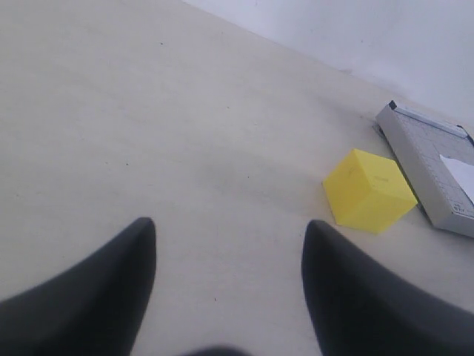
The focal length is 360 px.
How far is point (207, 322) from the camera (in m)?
0.258
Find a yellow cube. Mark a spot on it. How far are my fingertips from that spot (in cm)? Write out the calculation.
Where the fingertips would meet: pixel (231, 245), depth ≈ 12.1 cm
Yellow cube: pixel (367, 191), depth ≈ 35.4 cm
Forward = object depth - fingertip depth = 35.4 - 12.1 = 23.3 cm
Right of the fingertips ≈ 13.4 cm
Down from the fingertips ≈ 0.1 cm
Distance = √(forward² + right² + down²) = √(23.3² + 13.4² + 0.1²) = 26.9 cm
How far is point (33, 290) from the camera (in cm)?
7.1
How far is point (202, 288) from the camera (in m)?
0.274
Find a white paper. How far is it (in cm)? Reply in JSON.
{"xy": [460, 167], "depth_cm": 53.3}
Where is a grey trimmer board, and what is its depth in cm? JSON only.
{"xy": [426, 141], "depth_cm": 54.6}
